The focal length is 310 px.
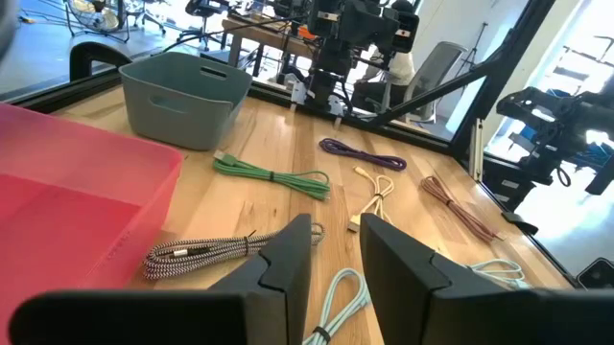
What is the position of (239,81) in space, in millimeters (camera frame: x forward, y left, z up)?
(549, 124, 166)

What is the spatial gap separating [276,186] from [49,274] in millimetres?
244

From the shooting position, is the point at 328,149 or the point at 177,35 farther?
the point at 177,35

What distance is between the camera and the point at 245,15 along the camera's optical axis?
1939mm

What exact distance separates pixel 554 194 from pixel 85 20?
19.168 feet

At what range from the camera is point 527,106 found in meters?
0.733

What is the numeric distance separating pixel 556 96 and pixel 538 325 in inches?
34.81

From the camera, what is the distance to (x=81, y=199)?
0.282 m

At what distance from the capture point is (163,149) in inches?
10.08

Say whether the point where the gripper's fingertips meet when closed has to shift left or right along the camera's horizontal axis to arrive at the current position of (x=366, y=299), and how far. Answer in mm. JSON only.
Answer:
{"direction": "right", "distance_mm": 43}

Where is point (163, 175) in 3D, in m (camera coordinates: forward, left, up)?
(0.270, 0.127, 0.000)

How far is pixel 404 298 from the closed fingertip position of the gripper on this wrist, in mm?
42

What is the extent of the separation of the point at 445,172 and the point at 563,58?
459.6 cm

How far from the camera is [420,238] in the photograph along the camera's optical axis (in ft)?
1.322

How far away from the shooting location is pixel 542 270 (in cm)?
42.2

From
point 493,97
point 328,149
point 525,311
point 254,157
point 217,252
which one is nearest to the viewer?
point 525,311

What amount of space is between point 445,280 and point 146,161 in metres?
0.267

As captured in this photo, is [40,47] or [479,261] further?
[40,47]

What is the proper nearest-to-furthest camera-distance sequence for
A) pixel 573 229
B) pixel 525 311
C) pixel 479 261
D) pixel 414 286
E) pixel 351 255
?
1. pixel 525 311
2. pixel 414 286
3. pixel 351 255
4. pixel 479 261
5. pixel 573 229

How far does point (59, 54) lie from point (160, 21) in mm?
2014

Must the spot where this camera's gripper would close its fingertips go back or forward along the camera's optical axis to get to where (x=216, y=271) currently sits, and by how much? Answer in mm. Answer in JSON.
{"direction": "forward", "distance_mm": 153}

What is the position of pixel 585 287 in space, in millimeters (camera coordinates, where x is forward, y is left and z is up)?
(396, -355, -145)

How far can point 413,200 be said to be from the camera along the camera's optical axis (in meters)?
0.492

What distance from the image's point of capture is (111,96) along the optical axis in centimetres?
49.0

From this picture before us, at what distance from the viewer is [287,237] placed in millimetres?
85

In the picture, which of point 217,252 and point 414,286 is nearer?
point 414,286

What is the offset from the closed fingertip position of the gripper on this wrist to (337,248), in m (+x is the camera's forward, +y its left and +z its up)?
(0.226, -0.020, -0.060)
